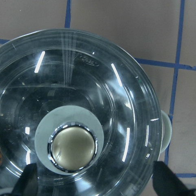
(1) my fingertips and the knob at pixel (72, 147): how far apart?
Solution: around 2.4 cm
